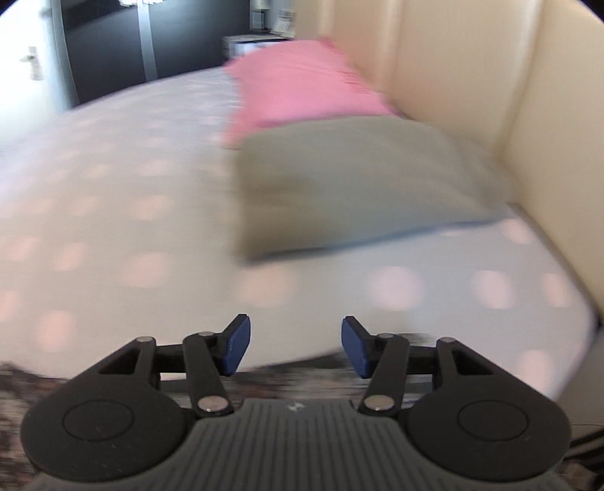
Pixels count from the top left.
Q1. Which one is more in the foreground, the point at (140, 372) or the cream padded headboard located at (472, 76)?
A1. The point at (140, 372)

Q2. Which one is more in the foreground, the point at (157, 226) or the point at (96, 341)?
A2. The point at (96, 341)

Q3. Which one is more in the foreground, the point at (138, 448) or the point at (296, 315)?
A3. The point at (138, 448)

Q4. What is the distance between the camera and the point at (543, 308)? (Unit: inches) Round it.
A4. Around 13 in

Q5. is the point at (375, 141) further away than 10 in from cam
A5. Yep

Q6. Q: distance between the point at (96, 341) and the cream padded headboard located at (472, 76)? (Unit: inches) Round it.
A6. Around 34 in

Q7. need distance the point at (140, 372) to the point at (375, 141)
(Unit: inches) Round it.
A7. Around 19 in

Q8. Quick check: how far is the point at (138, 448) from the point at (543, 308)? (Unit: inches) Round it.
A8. Around 21 in

